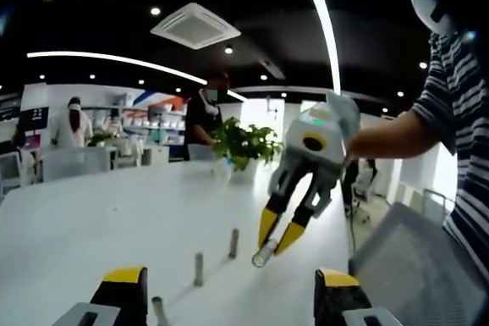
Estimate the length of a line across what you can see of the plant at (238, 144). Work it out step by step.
Real size ≈ 34.2 cm
Edge pixels: (214, 138), (275, 154)
Apparent size = √((275 − 214)² + (154 − 138)²) = 63 px
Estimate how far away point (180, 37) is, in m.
1.844
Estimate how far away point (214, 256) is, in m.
0.316
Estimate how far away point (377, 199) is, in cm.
371.2
